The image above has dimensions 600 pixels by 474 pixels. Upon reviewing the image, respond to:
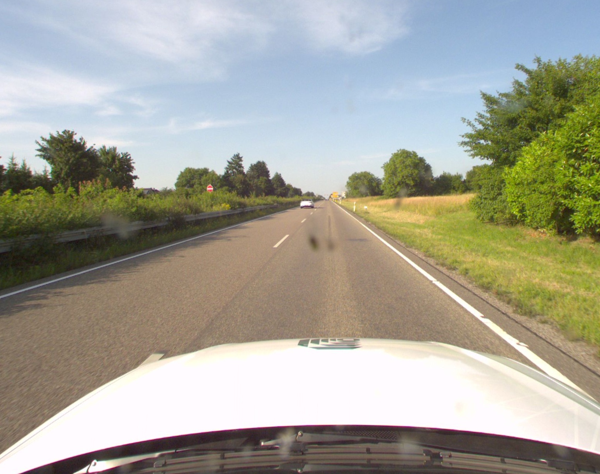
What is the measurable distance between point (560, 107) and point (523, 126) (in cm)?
147

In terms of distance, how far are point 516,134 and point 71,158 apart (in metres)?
38.3

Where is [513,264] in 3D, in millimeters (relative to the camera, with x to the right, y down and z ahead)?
(4611, 586, 7959)

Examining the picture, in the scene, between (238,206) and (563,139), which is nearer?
(563,139)

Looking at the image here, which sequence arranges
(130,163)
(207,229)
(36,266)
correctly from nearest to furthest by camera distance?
(36,266) < (207,229) < (130,163)

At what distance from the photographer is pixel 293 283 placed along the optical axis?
692 centimetres

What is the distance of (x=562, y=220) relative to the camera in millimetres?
10878

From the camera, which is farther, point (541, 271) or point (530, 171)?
point (530, 171)

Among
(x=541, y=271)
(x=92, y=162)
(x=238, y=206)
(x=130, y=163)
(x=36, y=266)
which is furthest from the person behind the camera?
(x=130, y=163)

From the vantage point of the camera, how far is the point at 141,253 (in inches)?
454

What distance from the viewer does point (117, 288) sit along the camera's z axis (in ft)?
22.8

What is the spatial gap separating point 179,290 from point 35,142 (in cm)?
3948

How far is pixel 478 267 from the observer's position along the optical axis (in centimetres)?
815

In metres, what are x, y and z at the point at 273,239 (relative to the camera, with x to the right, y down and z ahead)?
(-0.95, 0.07, 14.16)

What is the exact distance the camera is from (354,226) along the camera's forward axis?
2034cm

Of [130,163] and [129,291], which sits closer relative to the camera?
[129,291]

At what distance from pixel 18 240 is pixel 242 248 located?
17.7ft

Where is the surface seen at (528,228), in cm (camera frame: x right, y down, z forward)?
(859, -31, 1365)

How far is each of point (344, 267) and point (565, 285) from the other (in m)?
4.10

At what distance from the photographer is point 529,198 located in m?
10.8

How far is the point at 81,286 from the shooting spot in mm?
7230

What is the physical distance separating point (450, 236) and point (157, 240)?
36.1ft

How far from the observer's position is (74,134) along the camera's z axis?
38688mm
